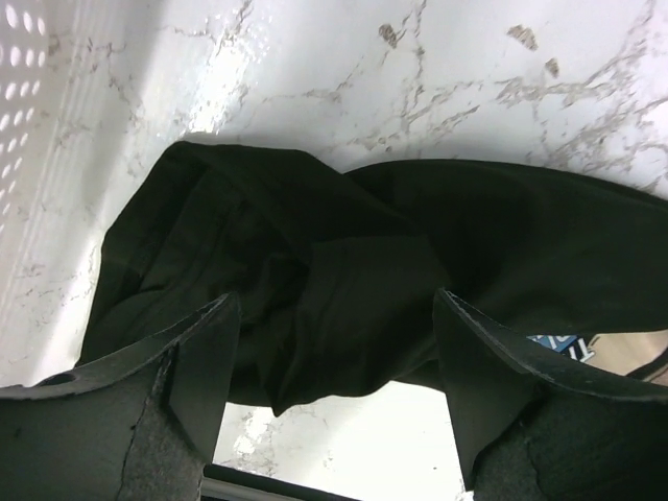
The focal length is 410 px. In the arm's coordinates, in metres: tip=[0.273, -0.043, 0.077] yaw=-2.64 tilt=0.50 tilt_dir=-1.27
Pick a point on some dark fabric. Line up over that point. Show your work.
Dark fabric: at (335, 260)
Where the gripper would land: (327, 264)
Error right in the picture ~ 0.003 m
Error up in the picture ~ 0.002 m
Picture right, in the arm's axes = (cos(yaw), sin(yaw)) = (cos(-2.64), sin(-2.64)) = (-0.877, -0.481)
Picture up, in the arm's axes = (-sin(yaw), cos(yaw)) = (0.481, -0.877)
Move = error right * picture right + error up * picture up = 0.003 * (-0.877, -0.481) + 0.002 * (0.481, -0.877) = (-0.002, -0.003) m
Target = tip + move = (0.273, -0.043) + (-0.002, -0.003) = (0.271, -0.046) m
Length of the move = sqrt((-0.002)**2 + (-0.003)**2) = 0.004 m
Lined up before moving (within 0.02 m)? 0.004 < 0.02, so yes
